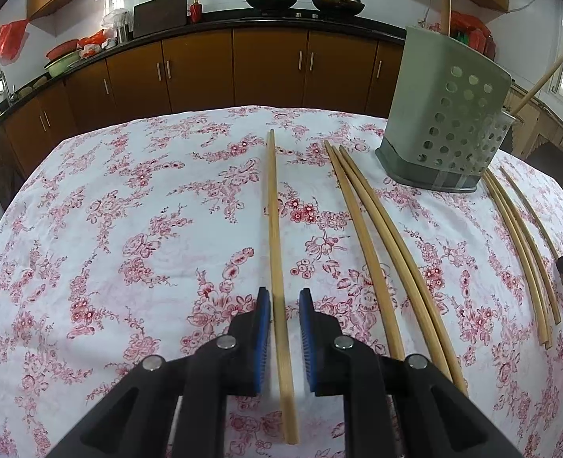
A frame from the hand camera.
What is the depth value of the surface at x=296, y=406?
A: 5 centimetres
B: 9 centimetres
C: 18 centimetres
Answer: B
By what amount is the surface at x=265, y=185 deeper than the surface at x=141, y=265?
A: 9 centimetres
B: 5 centimetres
Answer: B
How far off is the surface at x=285, y=410 from whoever took this picture?
A: 9 centimetres
B: 21 centimetres
C: 14 centimetres
Answer: A
which one closer to camera, the surface at x=80, y=188 or the surface at x=221, y=329?
A: the surface at x=80, y=188
B: the surface at x=221, y=329
Answer: B
How much distance lies between the surface at x=296, y=406 and the surface at x=354, y=142, point to point?
A: 25 centimetres
B: 51 centimetres
C: 36 centimetres
D: 74 centimetres
Answer: A
What's the distance from my viewpoint to the surface at x=354, y=142?
A: 25 centimetres
B: 14 centimetres
Answer: A
